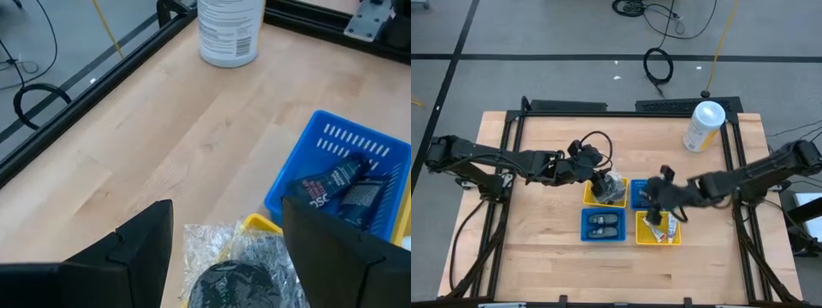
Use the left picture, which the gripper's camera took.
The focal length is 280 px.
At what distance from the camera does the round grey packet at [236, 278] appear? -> Maybe 0.215 metres.
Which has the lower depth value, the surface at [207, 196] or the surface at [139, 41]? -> The surface at [207, 196] is nearer.
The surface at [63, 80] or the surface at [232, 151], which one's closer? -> Should be the surface at [232, 151].
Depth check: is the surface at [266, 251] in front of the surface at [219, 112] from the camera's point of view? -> yes
